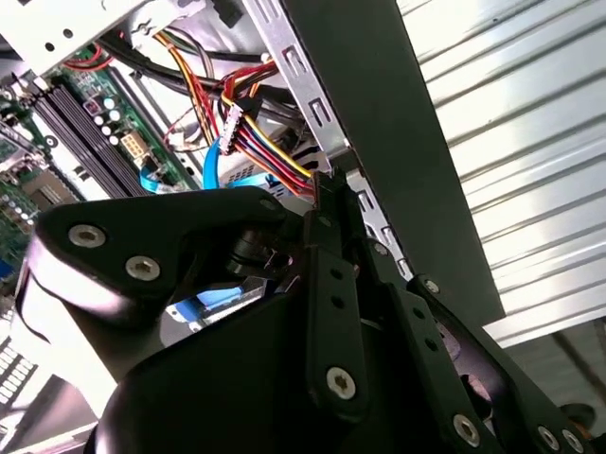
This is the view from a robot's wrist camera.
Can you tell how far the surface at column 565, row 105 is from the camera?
About 31.8 centimetres from the camera.
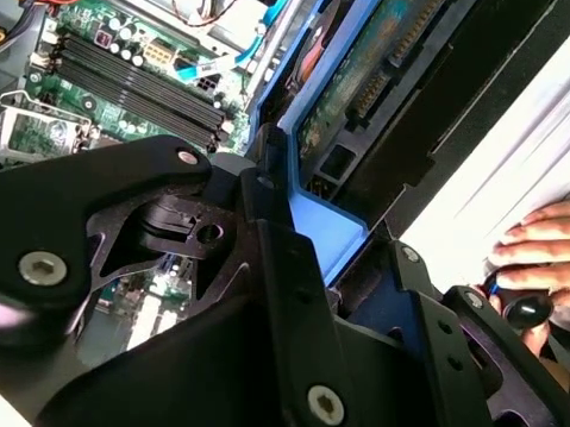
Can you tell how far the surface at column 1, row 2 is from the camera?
About 34.3 centimetres from the camera.
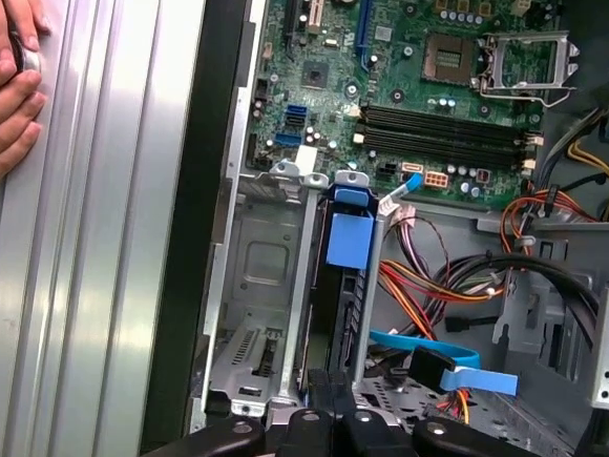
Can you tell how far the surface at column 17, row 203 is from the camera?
About 36.5 centimetres from the camera.
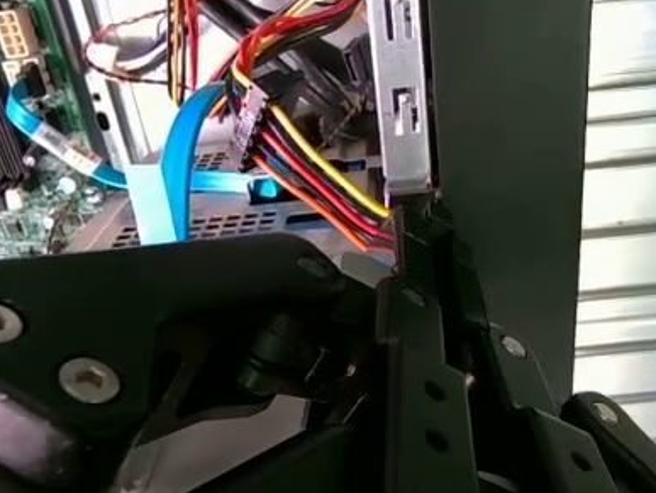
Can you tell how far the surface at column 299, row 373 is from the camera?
About 11.5 centimetres from the camera.
